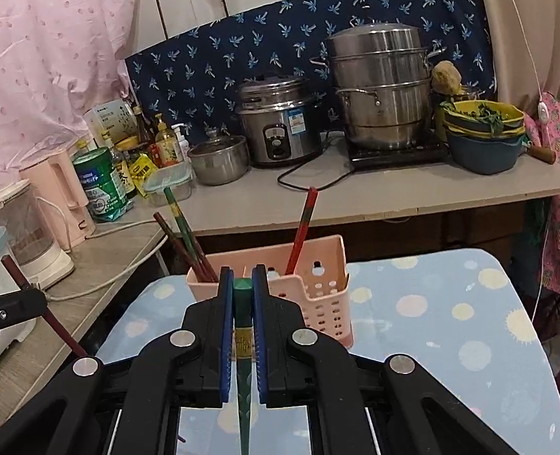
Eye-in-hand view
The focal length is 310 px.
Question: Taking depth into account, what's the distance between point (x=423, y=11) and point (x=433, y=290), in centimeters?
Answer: 98.2

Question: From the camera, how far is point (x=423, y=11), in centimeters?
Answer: 84.2

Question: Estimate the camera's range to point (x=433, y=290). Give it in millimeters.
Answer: 445

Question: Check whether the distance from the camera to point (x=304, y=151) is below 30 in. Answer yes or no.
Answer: No

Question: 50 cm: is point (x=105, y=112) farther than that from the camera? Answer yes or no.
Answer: Yes

